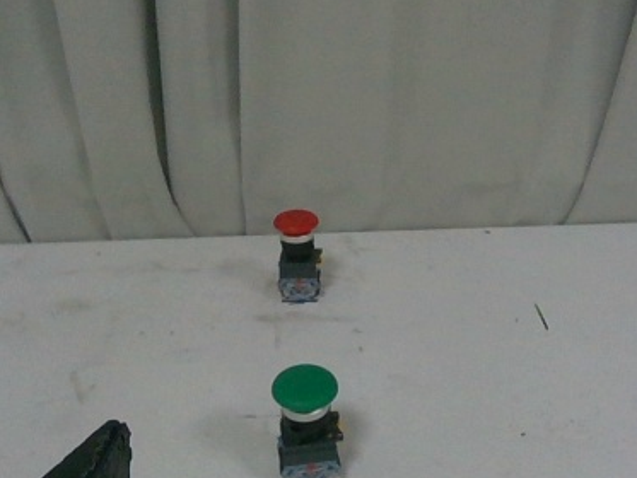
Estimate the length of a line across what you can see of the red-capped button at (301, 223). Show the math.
Real size ≈ 3.7 cm
Edges: (274, 223), (318, 223)
Apparent size = 318 − 274 = 44 px
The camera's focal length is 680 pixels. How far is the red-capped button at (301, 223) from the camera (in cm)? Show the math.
Depth = focal length × real size ÷ apparent size = 680 × 3.7 ÷ 44 = 57.2 cm
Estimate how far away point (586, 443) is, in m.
0.451
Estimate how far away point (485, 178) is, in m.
0.671
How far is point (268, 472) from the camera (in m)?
0.437
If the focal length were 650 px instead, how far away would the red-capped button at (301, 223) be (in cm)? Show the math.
Depth = focal length × real size ÷ apparent size = 650 × 3.7 ÷ 44 = 54.7 cm
